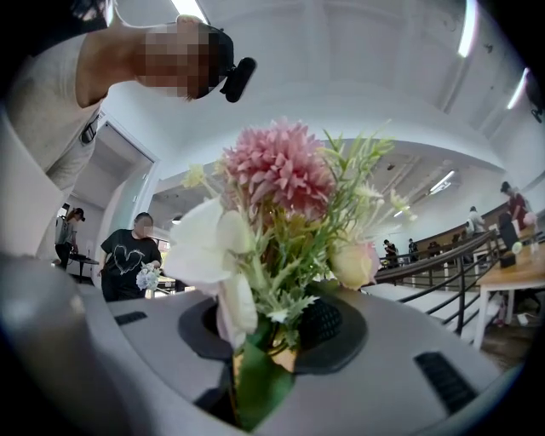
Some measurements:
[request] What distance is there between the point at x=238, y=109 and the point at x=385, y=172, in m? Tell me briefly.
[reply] Straight-line distance, the point at x=238, y=109 to the point at x=385, y=172: 4.07 metres.
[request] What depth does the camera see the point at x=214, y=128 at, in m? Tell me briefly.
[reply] The point at x=214, y=128 is at a depth of 1.63 metres.
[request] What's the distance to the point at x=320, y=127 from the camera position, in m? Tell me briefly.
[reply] The point at x=320, y=127 appears at a camera distance of 1.11 metres.
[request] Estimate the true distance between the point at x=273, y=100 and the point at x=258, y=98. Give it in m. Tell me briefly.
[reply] Measured point to point, the point at x=273, y=100 and the point at x=258, y=98 are 0.22 metres apart.
